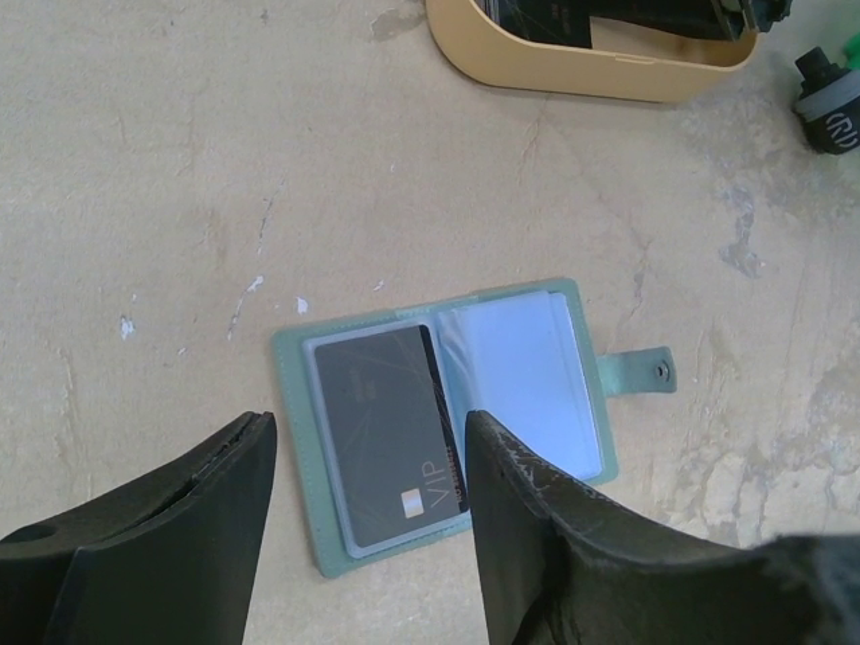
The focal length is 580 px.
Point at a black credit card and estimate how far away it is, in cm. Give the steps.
Location: (395, 466)
Opposite edges: (369, 335), (409, 532)
Size in pixels = sqrt((409 - 369)^2 + (532 - 335)^2) = 201 px
Real size: about 8.5 cm
Depth = focal length * real size / size in pixels = 580 * 8.5 / 201 = 24.5 cm
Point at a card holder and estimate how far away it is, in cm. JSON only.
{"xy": [522, 370], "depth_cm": 27.5}
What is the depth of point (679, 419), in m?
0.315
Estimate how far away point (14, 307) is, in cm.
21.6
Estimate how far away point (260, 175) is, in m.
0.255
